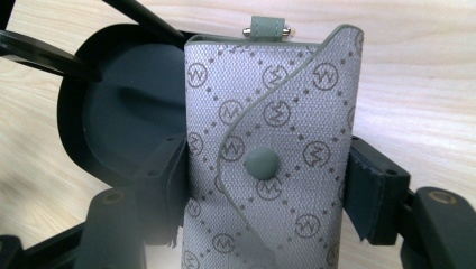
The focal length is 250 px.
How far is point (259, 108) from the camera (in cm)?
7.3
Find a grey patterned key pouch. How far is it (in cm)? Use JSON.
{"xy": [269, 156], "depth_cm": 7.4}
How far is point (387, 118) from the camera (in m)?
0.169
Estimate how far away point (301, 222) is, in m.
0.078
